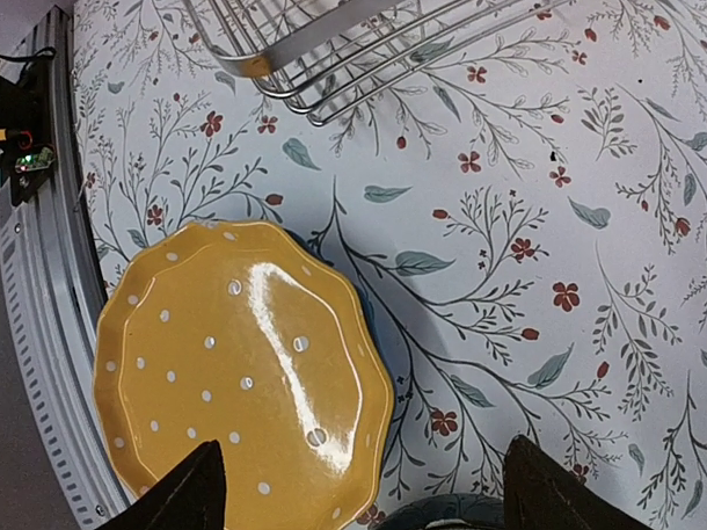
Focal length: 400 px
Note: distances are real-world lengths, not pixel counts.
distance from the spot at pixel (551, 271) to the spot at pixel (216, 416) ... 8in.
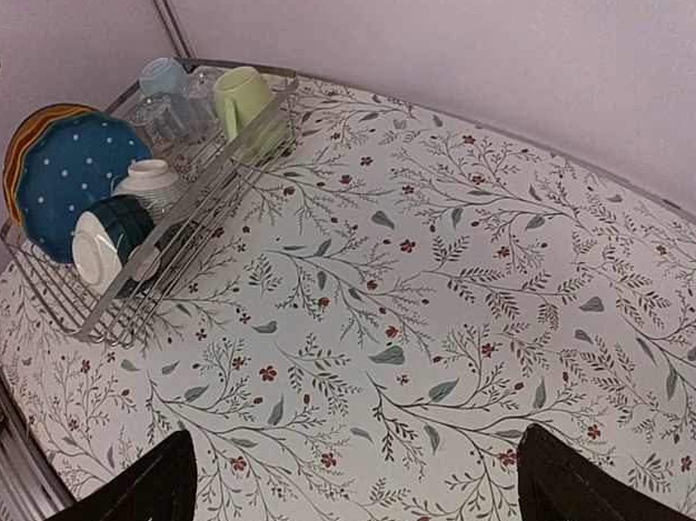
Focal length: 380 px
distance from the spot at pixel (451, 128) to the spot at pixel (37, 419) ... 28in.
